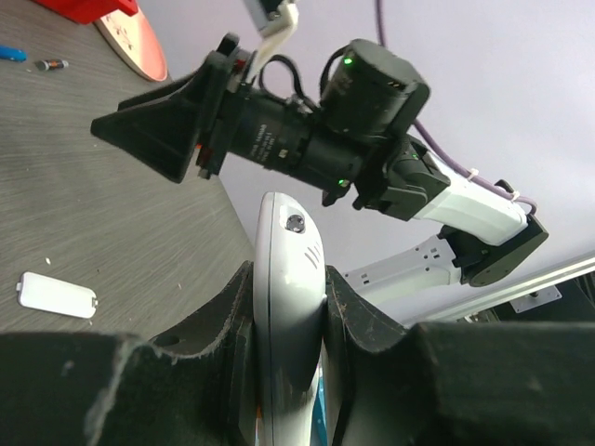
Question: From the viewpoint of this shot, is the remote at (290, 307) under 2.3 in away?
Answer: no

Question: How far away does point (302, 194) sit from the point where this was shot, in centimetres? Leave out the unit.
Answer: 82.0

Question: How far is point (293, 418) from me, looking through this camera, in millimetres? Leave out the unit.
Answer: 100

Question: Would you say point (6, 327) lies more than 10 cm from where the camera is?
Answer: yes

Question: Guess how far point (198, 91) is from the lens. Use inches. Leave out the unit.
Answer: 9.7

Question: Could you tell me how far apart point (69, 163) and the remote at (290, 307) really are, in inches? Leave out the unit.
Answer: 14.3

